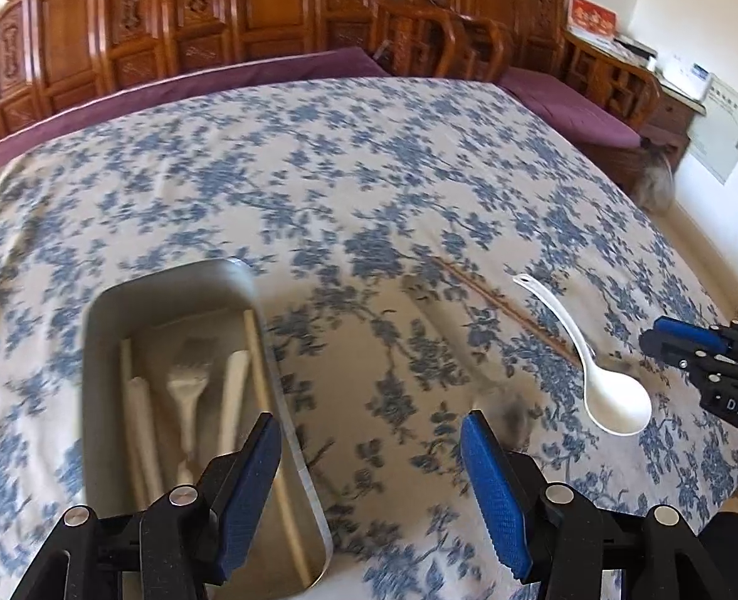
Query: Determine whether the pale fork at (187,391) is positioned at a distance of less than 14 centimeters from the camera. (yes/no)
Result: No.
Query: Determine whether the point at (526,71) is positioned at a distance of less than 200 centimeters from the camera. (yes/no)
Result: Yes.
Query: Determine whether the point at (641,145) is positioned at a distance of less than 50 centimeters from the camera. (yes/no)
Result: No.
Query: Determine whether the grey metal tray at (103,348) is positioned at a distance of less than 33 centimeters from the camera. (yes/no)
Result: Yes.
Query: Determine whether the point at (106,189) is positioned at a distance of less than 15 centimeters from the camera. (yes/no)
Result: No.
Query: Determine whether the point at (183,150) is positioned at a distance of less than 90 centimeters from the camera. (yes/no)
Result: Yes.
